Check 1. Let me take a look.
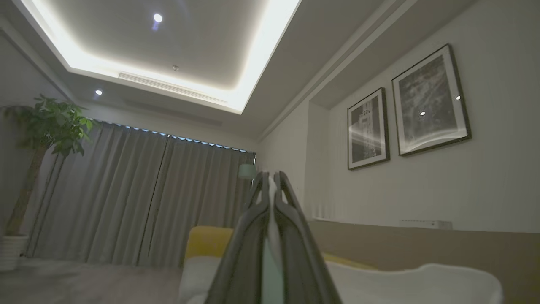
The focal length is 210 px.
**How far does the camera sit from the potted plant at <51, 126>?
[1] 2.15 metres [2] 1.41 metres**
[1]

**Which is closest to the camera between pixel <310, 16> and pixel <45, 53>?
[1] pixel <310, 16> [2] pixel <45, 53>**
[1]

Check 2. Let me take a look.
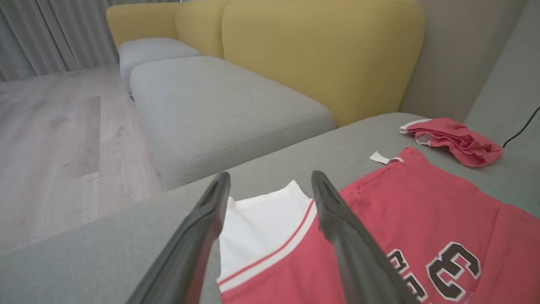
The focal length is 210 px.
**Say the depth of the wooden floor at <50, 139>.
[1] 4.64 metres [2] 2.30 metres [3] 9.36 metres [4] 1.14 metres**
[4]

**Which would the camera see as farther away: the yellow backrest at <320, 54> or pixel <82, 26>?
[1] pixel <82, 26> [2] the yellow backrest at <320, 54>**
[1]

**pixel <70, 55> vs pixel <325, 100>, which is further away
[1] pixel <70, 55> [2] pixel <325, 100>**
[1]

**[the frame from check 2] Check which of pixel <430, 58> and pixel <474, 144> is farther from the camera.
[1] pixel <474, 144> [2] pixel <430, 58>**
[2]

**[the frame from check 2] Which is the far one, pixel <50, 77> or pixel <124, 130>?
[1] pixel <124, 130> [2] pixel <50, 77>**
[2]

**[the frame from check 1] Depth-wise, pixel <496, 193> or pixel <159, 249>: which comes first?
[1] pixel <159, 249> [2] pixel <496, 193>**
[2]

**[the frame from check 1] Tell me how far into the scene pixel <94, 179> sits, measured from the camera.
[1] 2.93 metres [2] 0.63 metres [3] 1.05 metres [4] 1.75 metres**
[1]

